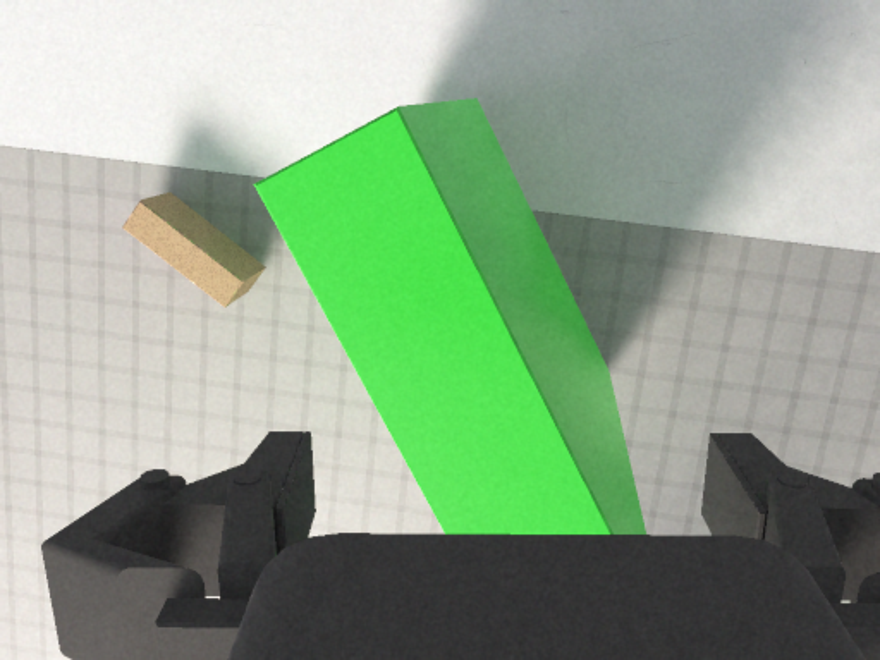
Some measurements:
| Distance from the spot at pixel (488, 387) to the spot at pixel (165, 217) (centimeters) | 28.6 cm |
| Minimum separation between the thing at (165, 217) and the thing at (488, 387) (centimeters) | 10.6 cm |
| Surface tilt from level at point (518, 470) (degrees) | 0° |
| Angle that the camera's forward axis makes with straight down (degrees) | 17° |
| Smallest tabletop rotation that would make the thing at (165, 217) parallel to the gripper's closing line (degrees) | 38° |
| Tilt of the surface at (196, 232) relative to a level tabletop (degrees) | 89° |
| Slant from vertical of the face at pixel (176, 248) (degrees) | 90° |
